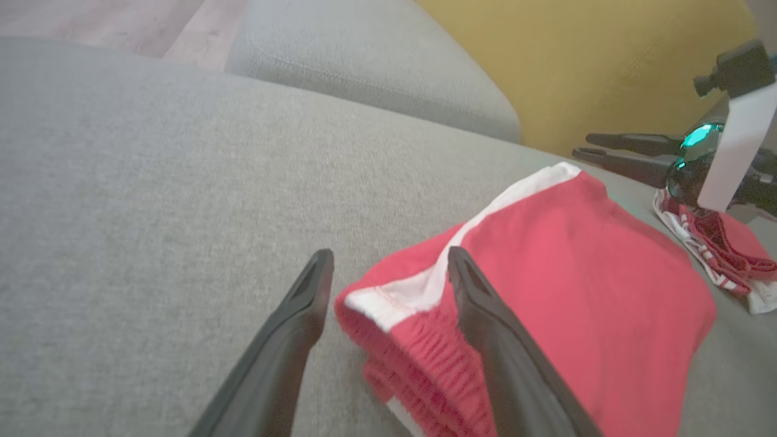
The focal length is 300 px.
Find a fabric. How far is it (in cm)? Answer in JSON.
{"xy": [365, 52], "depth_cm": 48.3}
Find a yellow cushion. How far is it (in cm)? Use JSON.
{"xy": [592, 62], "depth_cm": 53.5}
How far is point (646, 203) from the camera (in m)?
0.390
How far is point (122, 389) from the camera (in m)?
0.099
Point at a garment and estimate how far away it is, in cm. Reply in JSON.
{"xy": [600, 286], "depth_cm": 19.5}
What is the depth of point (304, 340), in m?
0.076
